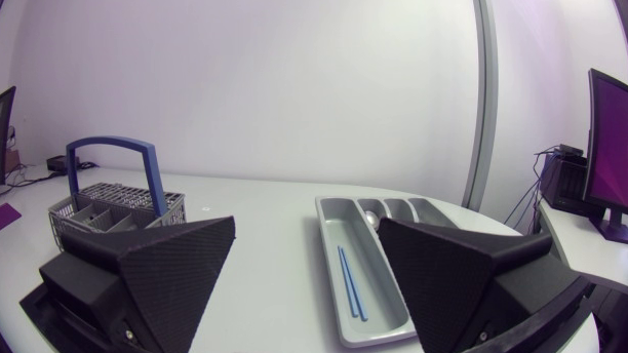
<question>distance camera point (207, 54)
Round it.</question>
<answer>around 68 centimeters</answer>
<question>Depth of point (323, 327) from the viewer? Round it.</question>
<answer>around 25 centimeters</answer>
<question>depth check: point (123, 204) beyond point (209, 257)?</question>
<answer>yes</answer>
<question>What distance separates point (207, 54) from point (493, 96)? Round it.</question>
<answer>around 94 centimeters</answer>
